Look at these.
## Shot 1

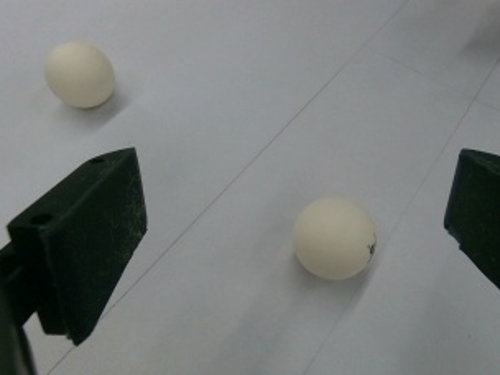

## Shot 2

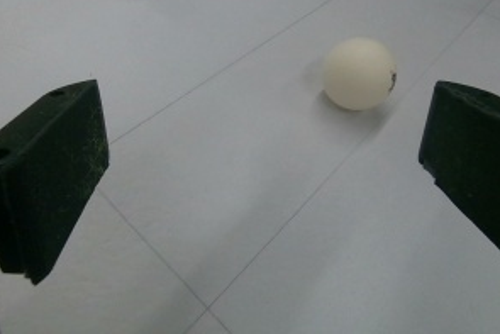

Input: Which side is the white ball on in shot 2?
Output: right
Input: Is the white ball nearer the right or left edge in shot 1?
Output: right
